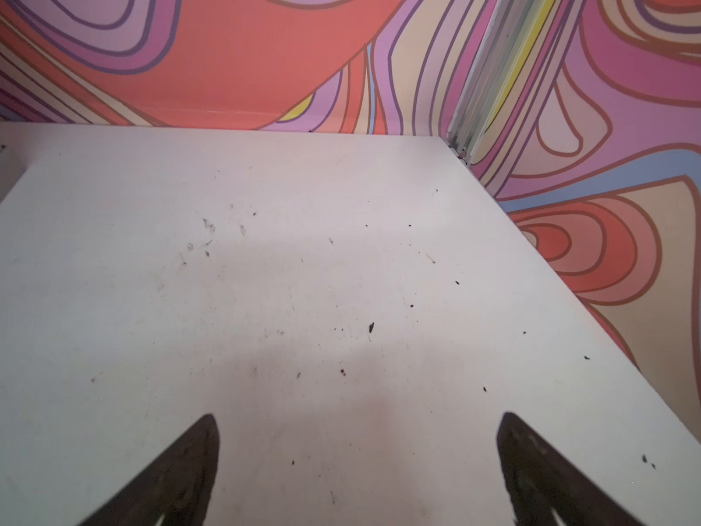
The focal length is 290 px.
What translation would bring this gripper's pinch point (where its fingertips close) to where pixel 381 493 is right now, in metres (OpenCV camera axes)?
(0.016, 0.057, 0.052)

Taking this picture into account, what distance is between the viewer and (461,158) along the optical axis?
439 millimetres

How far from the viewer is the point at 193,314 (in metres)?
0.19

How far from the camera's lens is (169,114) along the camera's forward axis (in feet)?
1.16

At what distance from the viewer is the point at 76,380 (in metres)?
0.16

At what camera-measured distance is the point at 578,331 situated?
9.19 inches

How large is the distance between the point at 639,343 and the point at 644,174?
146 mm

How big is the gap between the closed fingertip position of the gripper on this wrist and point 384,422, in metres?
0.08

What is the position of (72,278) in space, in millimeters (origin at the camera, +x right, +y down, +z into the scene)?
(-183, 10, 196)

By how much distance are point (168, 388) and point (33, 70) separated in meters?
0.36

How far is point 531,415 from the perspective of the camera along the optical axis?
0.18m

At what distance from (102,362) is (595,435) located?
0.29 m

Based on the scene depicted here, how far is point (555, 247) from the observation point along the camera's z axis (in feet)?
1.14

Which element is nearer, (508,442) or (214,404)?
(508,442)

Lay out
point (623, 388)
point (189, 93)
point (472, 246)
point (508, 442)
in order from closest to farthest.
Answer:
point (508, 442) → point (623, 388) → point (472, 246) → point (189, 93)

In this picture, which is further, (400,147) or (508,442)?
(400,147)

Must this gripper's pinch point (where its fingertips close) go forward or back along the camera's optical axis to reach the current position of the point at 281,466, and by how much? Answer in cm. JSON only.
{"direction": "forward", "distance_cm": 5.3}

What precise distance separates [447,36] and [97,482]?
1.626 ft

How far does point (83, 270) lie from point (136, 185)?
0.09 meters

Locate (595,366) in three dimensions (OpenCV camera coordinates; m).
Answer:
(0.180, 0.071, 0.214)

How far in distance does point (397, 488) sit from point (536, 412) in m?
0.10

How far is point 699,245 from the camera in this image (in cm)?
22.9

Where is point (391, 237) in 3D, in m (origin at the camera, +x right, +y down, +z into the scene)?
(0.037, -0.022, 0.272)

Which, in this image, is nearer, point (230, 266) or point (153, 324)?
point (153, 324)

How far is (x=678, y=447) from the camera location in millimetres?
185

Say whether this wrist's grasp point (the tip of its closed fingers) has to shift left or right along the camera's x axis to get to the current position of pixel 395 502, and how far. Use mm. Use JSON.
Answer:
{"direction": "right", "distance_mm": 23}

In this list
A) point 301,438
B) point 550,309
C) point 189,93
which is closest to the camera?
point 301,438
